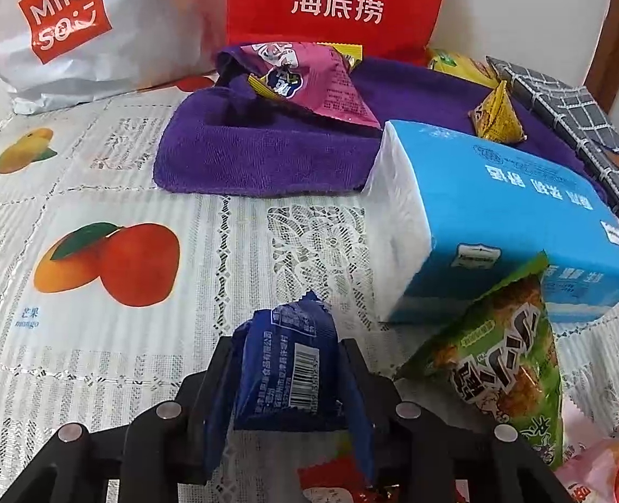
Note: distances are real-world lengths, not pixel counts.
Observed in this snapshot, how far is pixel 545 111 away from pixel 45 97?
0.55 metres

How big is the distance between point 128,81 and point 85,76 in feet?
0.15

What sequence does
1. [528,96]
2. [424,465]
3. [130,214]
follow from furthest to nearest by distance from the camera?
[528,96], [130,214], [424,465]

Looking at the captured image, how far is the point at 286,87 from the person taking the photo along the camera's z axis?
224mm

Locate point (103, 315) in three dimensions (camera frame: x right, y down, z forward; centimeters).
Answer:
(-8.9, 2.7, 12.3)

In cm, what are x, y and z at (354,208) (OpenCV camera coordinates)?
(2.5, -2.4, 18.7)

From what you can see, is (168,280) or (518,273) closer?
(518,273)

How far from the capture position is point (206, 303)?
135 mm

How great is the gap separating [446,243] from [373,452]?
0.07 metres

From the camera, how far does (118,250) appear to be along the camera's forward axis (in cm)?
14.6

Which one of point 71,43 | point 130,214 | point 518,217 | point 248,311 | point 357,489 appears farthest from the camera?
point 71,43

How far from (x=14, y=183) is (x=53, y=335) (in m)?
0.15

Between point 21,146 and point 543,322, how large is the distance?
14.54 inches

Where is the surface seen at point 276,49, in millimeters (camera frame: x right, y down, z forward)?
(-22, -151, 216)

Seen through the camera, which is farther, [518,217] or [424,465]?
[518,217]

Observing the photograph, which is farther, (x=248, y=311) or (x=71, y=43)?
(x=71, y=43)

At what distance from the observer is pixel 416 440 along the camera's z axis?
6.3 centimetres

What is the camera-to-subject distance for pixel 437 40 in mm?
396

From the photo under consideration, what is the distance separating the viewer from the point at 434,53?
0.34 m

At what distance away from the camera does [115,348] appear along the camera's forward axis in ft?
0.38

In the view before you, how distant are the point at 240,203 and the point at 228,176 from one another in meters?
0.02

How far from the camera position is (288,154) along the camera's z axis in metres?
0.17

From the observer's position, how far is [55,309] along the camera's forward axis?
11.9cm
